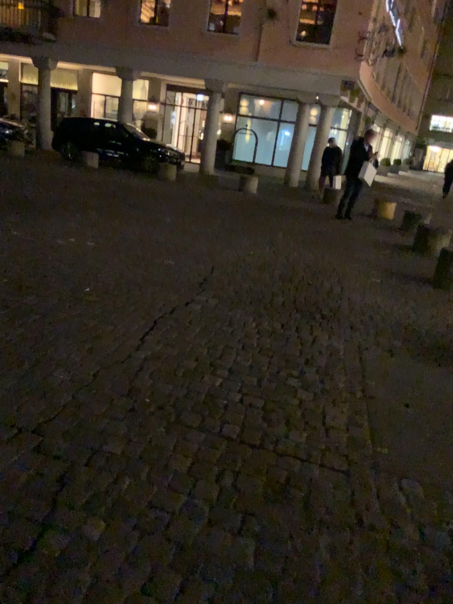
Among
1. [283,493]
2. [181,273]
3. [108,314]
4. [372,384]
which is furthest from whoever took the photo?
[181,273]

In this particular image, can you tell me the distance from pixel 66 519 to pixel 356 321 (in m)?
2.82

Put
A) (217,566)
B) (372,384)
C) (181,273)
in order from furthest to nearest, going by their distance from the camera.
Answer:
(181,273)
(372,384)
(217,566)

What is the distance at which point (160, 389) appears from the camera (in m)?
2.39

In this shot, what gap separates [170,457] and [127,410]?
362mm

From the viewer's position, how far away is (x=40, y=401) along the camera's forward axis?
213 centimetres

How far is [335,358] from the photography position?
3.09 metres

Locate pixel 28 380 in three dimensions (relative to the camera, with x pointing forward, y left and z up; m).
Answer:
(2.28, 0.90, -0.39)

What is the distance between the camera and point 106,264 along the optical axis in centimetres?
428

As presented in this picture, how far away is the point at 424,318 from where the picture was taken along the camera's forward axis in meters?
4.22

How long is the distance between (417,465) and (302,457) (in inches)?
20.3

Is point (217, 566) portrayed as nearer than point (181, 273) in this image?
Yes

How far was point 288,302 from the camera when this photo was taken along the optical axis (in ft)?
13.3

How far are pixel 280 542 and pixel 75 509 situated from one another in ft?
2.16

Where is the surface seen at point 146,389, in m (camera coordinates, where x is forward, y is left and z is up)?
(2.37, 0.38, -0.45)

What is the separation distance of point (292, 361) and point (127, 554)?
1687 mm

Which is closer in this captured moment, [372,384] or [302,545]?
[302,545]

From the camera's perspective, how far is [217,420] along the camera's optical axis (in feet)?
7.27

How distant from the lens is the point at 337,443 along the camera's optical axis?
85.9 inches

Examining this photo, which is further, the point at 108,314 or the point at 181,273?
the point at 181,273

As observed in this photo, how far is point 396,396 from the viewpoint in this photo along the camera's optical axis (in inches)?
107

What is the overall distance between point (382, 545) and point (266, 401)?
3.00ft

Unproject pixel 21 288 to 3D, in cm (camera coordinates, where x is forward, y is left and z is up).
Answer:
(341, 140, 5)
